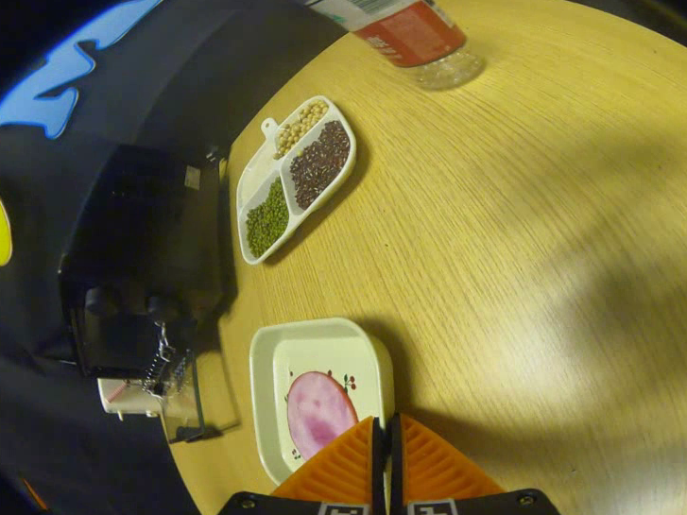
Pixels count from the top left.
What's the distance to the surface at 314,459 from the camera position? About 3.6 inches.
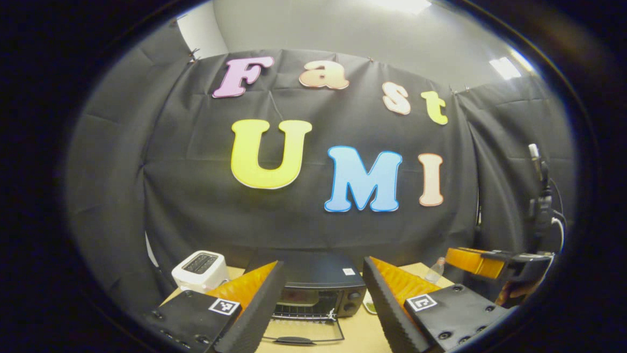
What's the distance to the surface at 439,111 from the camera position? About 32.0 inches.
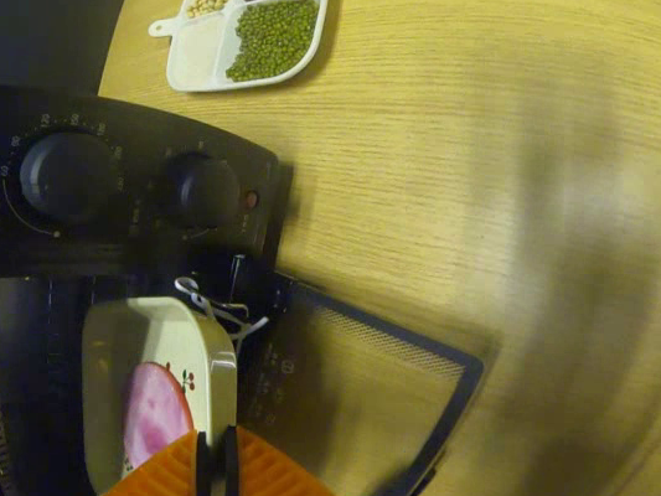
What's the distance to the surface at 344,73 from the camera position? About 8.8 inches.
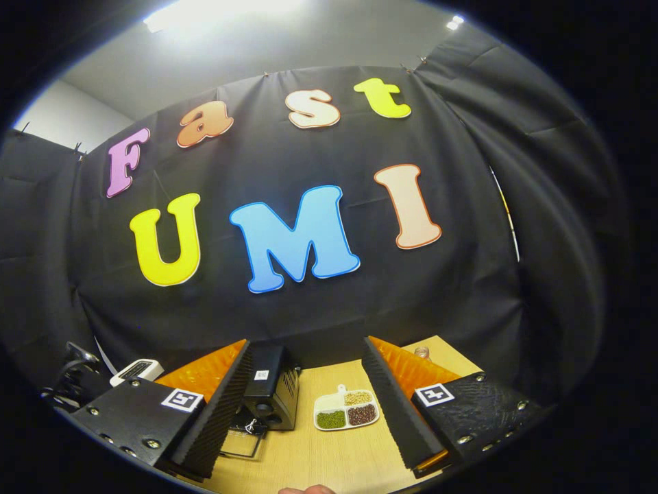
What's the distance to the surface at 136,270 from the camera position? About 21.2 inches.
